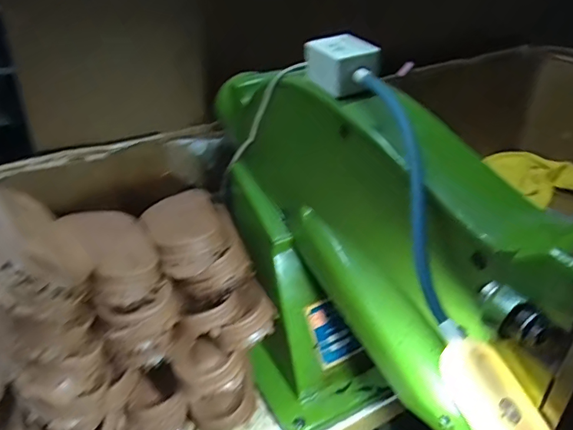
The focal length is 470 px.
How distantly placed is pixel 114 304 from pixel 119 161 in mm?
268

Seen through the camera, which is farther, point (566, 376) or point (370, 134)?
point (370, 134)

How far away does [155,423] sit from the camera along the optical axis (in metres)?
0.49

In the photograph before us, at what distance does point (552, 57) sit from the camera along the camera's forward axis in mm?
819

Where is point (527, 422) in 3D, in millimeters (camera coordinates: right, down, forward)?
(118, 102, 229)

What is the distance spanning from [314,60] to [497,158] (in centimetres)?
70.1

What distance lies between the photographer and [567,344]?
217 millimetres

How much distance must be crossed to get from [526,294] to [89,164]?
53.5cm

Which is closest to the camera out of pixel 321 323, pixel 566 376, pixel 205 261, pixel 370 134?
pixel 566 376

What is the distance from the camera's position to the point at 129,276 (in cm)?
42.2

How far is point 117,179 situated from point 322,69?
377mm

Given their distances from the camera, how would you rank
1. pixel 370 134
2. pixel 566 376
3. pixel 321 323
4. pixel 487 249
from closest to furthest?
pixel 566 376 < pixel 487 249 < pixel 370 134 < pixel 321 323

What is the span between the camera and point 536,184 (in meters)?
0.91

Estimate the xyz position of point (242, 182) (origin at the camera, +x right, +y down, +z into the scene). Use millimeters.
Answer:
(-52, -39, 552)

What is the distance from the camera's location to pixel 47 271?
361mm

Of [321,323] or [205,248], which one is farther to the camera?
[321,323]

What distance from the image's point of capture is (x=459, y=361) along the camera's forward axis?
242 millimetres

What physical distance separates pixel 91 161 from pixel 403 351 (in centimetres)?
44.8

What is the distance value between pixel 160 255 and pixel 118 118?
0.30 meters

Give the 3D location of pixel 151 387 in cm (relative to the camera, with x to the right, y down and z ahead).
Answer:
(-14.8, 18.9, 51.1)

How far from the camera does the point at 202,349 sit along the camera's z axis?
49.5 centimetres

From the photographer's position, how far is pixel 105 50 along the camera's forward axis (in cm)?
60.7

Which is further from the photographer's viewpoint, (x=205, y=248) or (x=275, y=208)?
(x=275, y=208)
